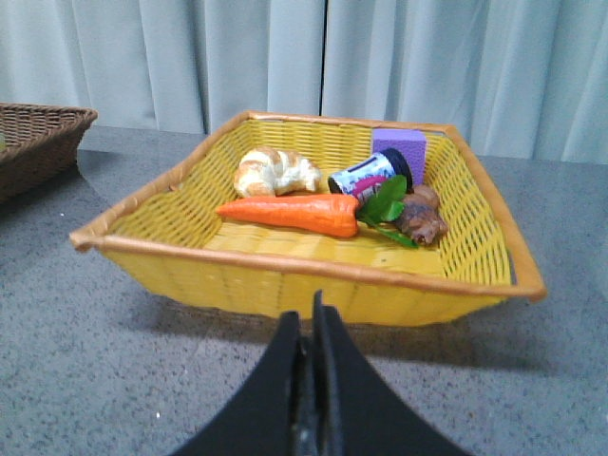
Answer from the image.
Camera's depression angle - 26°
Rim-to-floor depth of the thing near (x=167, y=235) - 68 millimeters
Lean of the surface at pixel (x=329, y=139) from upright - 6°
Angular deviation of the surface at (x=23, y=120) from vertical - 12°
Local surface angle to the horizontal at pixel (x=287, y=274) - 67°
